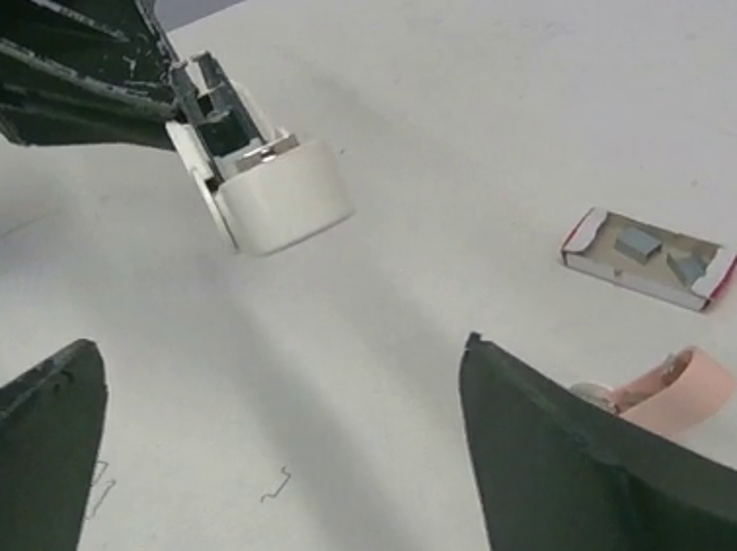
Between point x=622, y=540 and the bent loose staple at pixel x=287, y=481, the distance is 254 mm.
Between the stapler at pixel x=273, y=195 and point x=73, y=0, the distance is 112 mm.
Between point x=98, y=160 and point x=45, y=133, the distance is 303 mm.
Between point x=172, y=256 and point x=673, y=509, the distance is 400 mm.
